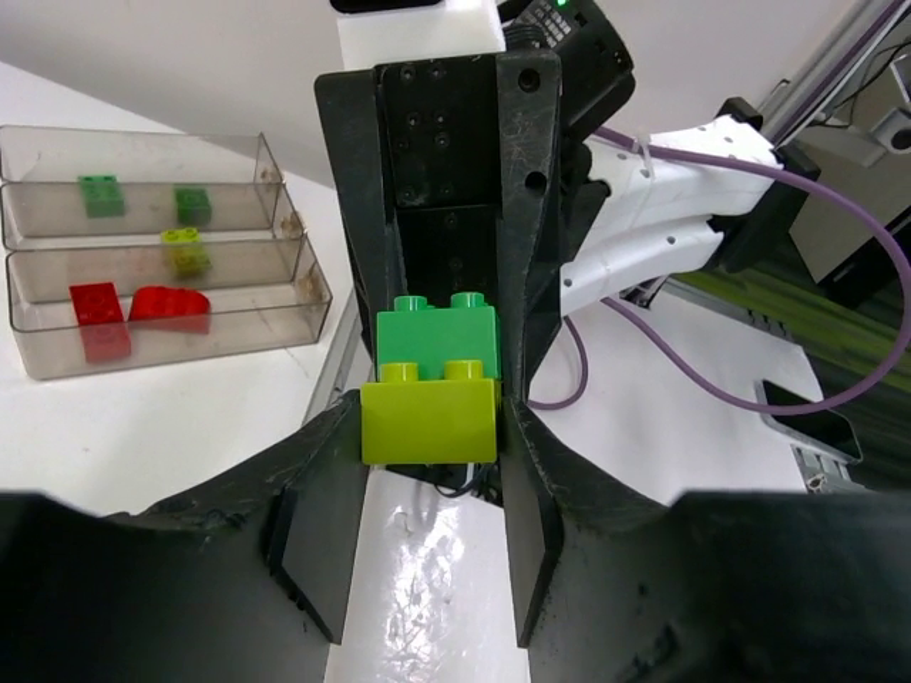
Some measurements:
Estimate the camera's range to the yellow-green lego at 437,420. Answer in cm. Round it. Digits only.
14
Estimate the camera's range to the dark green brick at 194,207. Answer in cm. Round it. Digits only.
54
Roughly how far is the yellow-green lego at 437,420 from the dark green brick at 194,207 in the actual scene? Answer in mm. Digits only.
497
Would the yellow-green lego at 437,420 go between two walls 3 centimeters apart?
Yes.
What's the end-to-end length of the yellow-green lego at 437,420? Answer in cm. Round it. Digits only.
3
